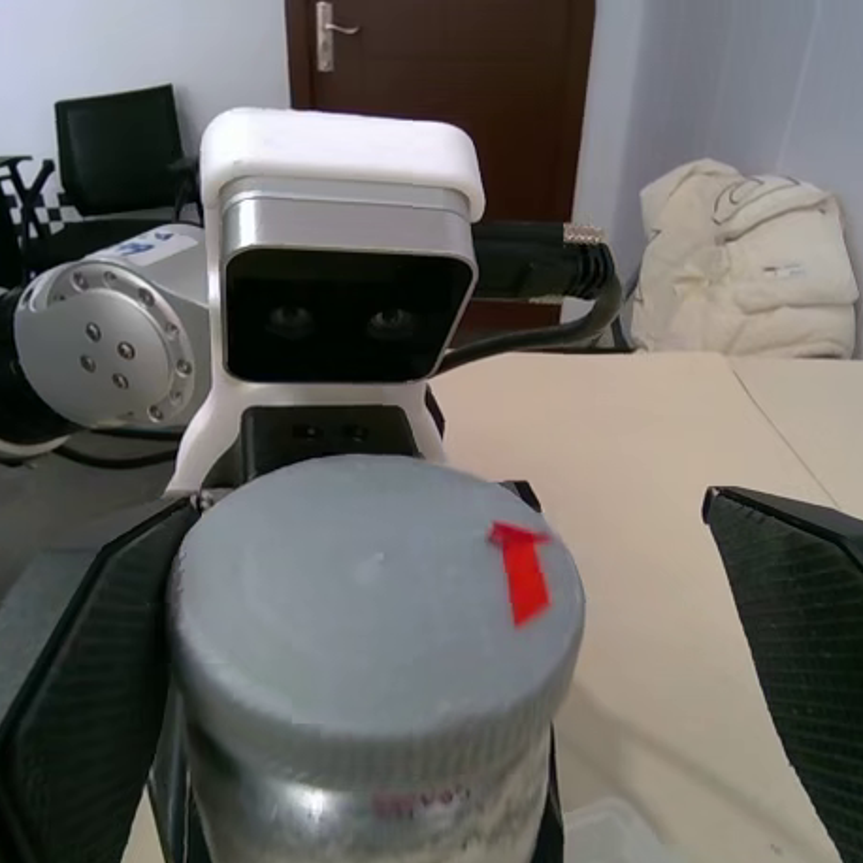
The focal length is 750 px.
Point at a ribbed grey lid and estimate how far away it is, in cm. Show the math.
Position in the image: (351, 649)
Endpoints: (172, 619), (583, 619)
Span in the image = 583 - 172 = 411 px
True span ≈ 4.3 cm
Distance = focal length × true span / span in the image = 750 × 4.3 / 411 = 7.8 cm
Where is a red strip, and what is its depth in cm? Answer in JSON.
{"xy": [519, 545], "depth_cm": 8.4}
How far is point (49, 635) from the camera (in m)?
0.062
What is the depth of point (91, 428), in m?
0.251
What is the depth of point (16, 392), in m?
0.246
